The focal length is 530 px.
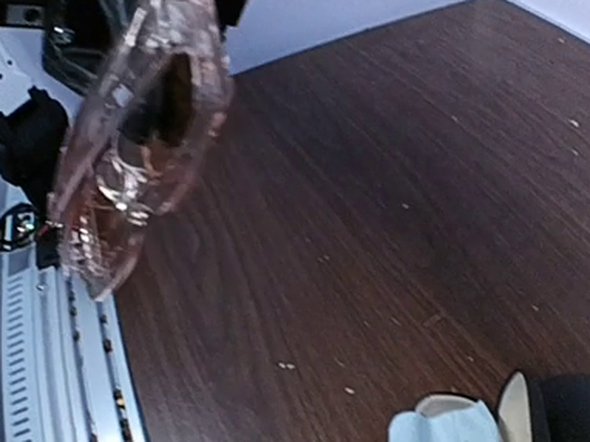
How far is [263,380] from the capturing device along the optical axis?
0.390 metres

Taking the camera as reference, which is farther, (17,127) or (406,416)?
(17,127)

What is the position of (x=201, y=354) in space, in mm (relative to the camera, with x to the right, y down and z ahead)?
(-77, 109, 416)

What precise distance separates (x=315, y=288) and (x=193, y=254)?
13.0 centimetres

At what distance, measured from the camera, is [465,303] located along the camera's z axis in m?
0.404

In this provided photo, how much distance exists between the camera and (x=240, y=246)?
495mm

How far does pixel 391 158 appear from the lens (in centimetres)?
54.4

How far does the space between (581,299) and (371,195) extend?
22.4 centimetres

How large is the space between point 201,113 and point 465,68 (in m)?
0.626

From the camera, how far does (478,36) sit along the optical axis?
70.8cm

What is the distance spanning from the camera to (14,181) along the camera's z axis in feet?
1.657

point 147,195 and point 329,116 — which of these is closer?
point 147,195

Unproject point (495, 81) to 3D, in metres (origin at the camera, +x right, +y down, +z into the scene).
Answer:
(0.254, -0.177, 0.617)

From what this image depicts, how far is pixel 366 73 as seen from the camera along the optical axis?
26.75 inches

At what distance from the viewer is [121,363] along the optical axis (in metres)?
0.422

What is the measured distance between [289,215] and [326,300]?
4.41 inches

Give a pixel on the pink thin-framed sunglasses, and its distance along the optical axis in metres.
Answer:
(144, 132), 0.114 metres
